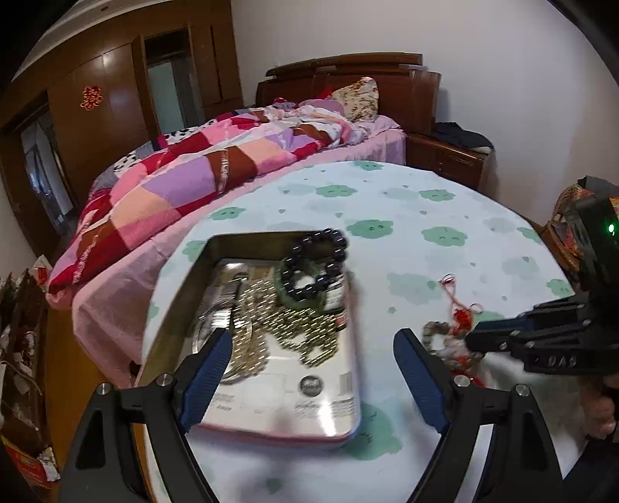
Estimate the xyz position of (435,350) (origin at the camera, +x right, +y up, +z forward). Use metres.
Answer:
(0.108, -0.073, 0.180)

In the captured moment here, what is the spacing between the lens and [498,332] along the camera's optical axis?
13.1cm

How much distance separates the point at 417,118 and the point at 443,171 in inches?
16.10

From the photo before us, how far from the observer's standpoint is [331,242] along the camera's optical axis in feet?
0.766

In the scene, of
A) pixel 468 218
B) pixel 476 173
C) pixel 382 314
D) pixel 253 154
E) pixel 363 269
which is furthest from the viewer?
pixel 476 173

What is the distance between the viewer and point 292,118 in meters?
1.236

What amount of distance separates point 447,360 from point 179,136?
2.145 m

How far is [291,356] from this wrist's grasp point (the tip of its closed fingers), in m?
0.073

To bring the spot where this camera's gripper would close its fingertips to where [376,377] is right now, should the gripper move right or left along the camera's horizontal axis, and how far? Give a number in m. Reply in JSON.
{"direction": "right", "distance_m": 0.053}

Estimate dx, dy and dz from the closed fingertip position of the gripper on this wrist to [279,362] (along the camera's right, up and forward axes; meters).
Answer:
(-0.027, -0.044, 0.054)

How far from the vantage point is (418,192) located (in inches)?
14.95

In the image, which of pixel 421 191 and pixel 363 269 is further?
pixel 421 191

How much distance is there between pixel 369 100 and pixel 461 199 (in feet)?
4.550

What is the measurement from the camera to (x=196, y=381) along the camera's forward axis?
71 millimetres

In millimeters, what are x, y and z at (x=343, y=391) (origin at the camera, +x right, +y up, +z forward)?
(24, -94, 161)

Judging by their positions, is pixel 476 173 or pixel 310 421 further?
pixel 476 173

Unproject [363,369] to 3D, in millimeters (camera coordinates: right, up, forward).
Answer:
(42, -84, 179)

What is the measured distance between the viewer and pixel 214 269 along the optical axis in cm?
27.1

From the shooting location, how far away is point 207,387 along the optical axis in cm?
7.9

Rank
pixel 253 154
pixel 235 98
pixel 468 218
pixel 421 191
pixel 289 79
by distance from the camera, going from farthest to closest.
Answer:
pixel 235 98, pixel 289 79, pixel 253 154, pixel 421 191, pixel 468 218

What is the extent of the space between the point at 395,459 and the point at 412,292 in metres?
0.166

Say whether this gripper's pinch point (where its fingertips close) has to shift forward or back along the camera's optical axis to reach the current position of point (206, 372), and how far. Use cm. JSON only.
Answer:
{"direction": "back", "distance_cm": 5.1}

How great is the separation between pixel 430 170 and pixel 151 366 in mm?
1599

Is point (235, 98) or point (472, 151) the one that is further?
point (235, 98)

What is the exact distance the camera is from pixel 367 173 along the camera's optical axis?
1.448ft

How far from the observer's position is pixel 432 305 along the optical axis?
218 mm

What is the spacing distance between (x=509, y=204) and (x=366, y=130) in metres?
1.178
